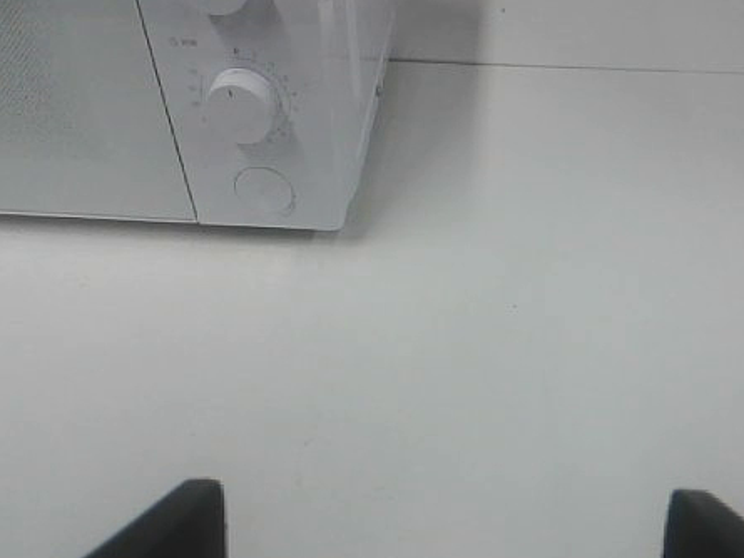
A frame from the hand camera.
### Now find how far the round button at (263,187) is from the microwave at (201,89). Answer in a sentence.
The actual distance between the microwave at (201,89) and the round button at (263,187) is close to 6.9 cm.

### What distance is the microwave at (201,89) from the camera at? Answer in a sentence.
The camera is separated from the microwave at (201,89) by 45.8 cm.

### will need to grip the round button at (263,187), how wide is it
Answer in a sentence.
The estimated width of the round button at (263,187) is 3.4 cm.

### Report the depth value at the round button at (263,187). Answer in a sentence.
Along the camera's viewing axis, the round button at (263,187) is 50.5 cm out.

